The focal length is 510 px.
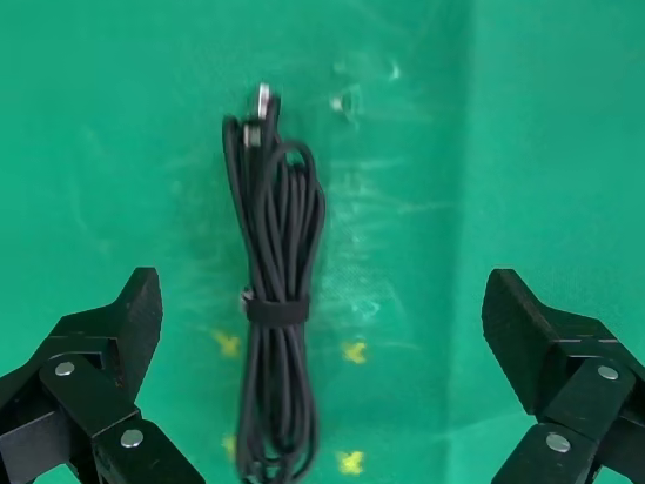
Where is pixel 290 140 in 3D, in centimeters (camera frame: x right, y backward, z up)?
(-1.4, -22.4, 4.4)

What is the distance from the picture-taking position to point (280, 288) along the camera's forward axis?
0.749 ft

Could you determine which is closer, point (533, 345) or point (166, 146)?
point (533, 345)

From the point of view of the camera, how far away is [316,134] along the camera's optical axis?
23.2 cm

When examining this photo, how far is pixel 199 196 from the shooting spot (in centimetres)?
24.4

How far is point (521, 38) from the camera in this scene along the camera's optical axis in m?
0.215

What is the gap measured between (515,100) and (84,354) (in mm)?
193

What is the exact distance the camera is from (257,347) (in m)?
0.238

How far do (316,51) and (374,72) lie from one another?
0.027m

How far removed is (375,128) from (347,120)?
0.043ft

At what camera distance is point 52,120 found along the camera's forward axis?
0.790 ft

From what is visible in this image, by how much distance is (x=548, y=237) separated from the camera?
0.233 meters

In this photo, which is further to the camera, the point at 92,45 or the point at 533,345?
the point at 92,45

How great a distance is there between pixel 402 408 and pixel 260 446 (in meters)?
0.075

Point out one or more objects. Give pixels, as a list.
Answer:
- data cable [275, 307]

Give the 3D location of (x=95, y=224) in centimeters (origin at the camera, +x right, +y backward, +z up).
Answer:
(-11.5, -25.2, 0.9)

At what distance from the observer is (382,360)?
0.837 feet
